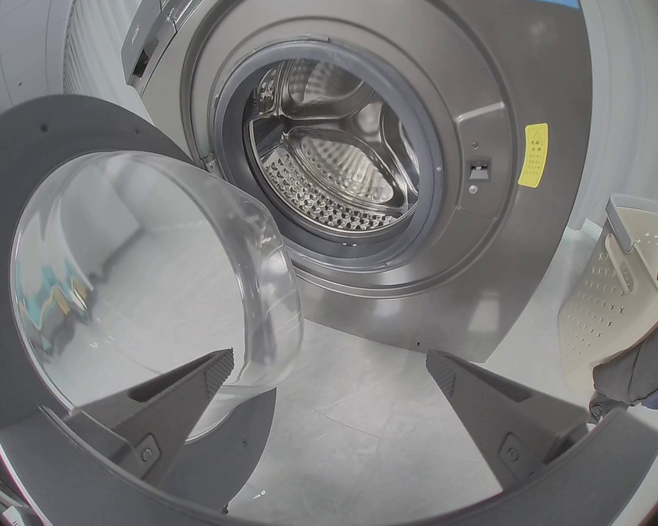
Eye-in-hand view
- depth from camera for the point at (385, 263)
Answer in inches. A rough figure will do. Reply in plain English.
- Around 10 inches.
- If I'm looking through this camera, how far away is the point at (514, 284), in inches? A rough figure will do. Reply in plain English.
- 8 inches or so.
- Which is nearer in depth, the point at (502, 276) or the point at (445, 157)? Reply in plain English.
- The point at (445, 157) is closer.
